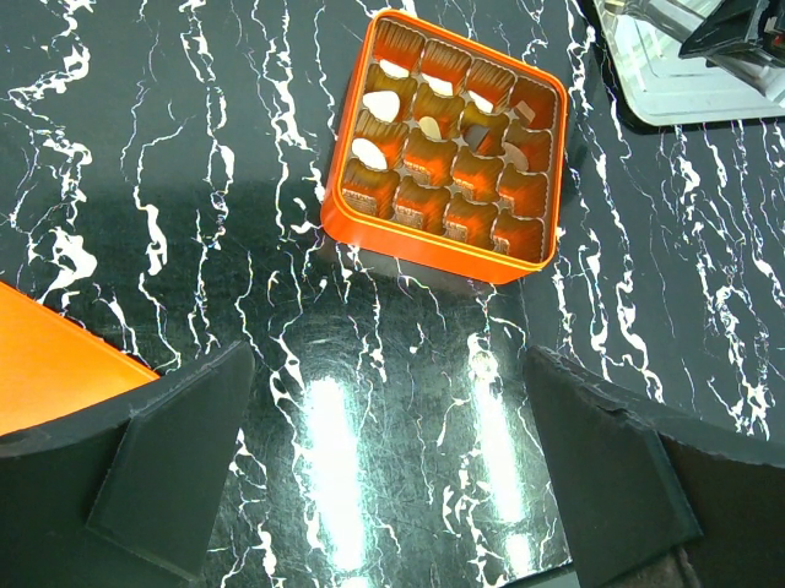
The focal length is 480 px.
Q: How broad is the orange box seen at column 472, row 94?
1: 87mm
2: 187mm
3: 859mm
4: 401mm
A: 2
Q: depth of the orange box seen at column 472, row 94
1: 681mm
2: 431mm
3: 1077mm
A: 2
